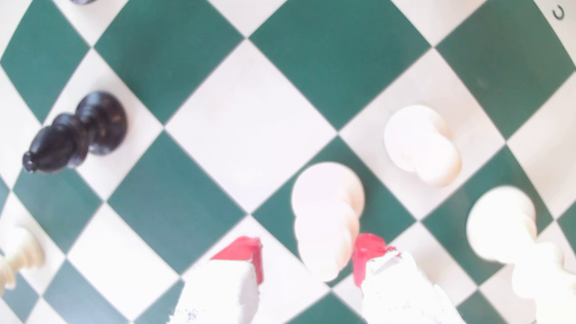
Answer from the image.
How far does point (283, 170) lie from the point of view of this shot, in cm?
12.6 cm

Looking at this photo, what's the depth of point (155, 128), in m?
0.125 m

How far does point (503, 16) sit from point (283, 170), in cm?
8.0 cm

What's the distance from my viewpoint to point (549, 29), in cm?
10.4 cm

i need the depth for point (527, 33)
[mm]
106 mm

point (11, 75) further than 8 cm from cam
yes

